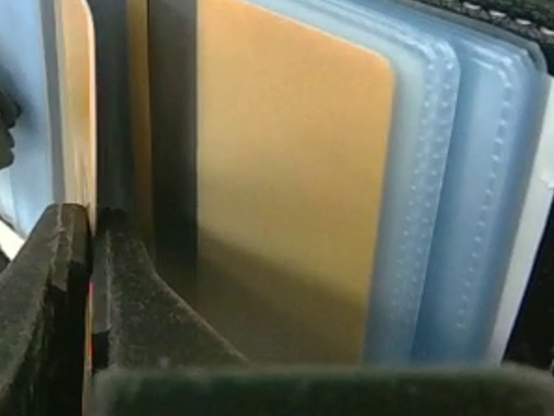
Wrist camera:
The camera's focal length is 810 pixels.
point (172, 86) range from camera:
0.125 metres
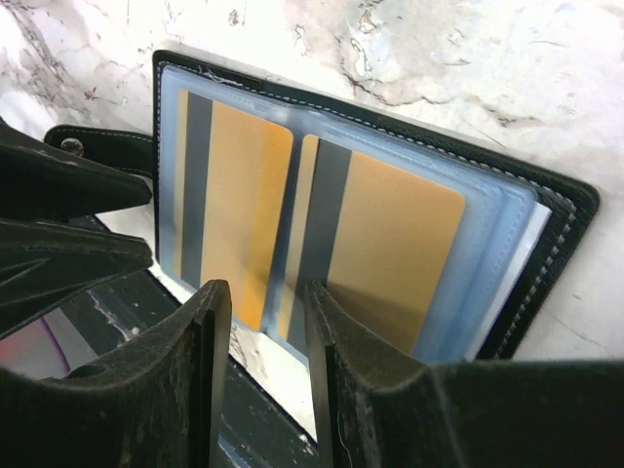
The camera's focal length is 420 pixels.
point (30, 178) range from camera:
0.154 metres
